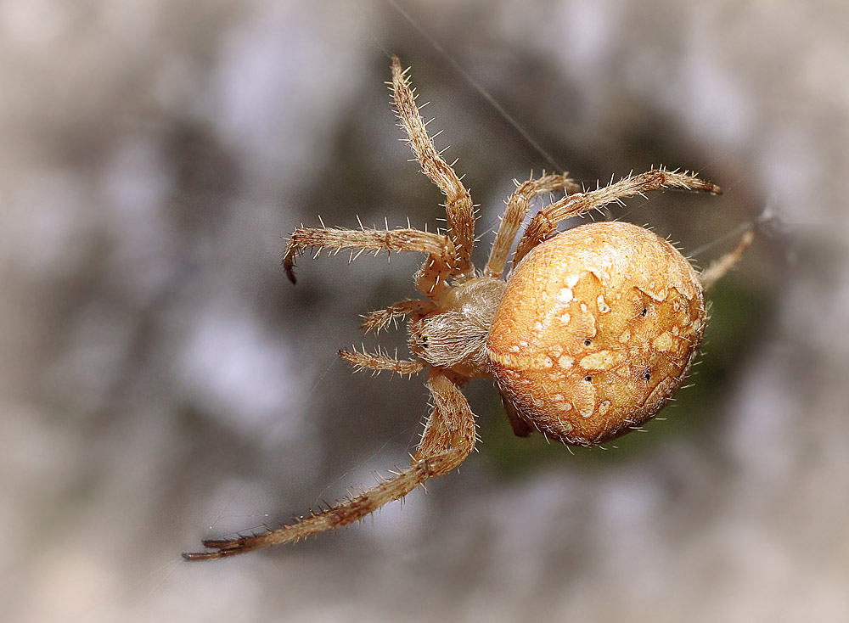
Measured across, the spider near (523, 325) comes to 21 millimetres.
